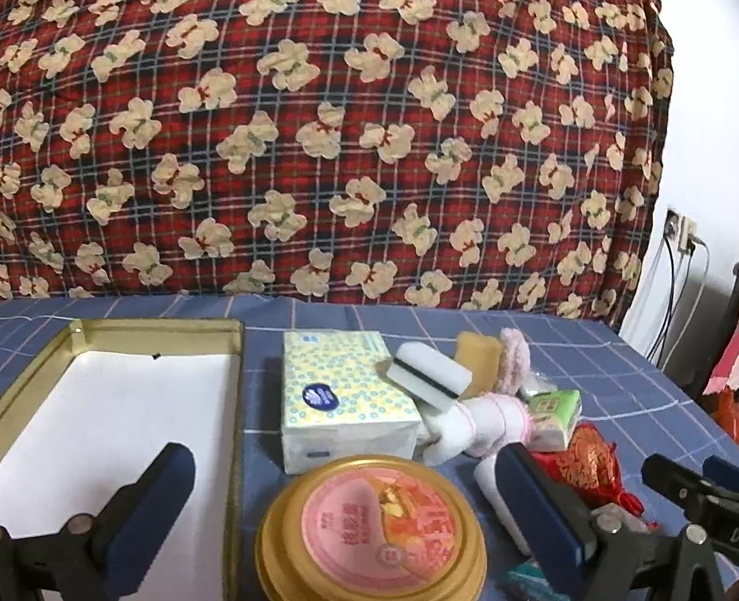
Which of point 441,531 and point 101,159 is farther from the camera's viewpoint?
point 101,159

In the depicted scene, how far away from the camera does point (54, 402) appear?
8.52 inches

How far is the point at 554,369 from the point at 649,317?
0.53 metres

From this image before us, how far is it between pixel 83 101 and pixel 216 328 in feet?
1.25

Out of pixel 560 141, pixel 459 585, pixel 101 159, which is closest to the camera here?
pixel 459 585

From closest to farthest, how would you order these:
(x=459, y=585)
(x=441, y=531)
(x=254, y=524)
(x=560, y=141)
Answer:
(x=459, y=585), (x=441, y=531), (x=254, y=524), (x=560, y=141)

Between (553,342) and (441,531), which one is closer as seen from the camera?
(441,531)

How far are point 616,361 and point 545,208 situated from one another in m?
0.28

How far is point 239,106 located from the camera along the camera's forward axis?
15.07 inches

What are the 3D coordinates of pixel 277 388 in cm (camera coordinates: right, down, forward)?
(-8.5, 8.0, 32.0)

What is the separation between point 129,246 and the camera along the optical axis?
0.42 meters

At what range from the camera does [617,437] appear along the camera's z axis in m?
0.31

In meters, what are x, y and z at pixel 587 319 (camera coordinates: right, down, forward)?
(0.459, 0.026, 0.665)

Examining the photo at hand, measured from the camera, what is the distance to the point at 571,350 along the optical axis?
0.50 meters

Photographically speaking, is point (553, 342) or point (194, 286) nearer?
point (194, 286)

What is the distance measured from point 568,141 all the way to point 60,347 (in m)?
0.75

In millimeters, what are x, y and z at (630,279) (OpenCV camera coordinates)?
(544, -61, 613)

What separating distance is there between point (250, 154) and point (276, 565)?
43.4 cm

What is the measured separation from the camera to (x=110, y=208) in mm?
390

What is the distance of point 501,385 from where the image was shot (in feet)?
1.06

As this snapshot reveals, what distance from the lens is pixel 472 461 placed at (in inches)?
10.27

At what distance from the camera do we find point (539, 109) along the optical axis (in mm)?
488

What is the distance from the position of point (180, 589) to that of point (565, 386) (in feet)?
1.45
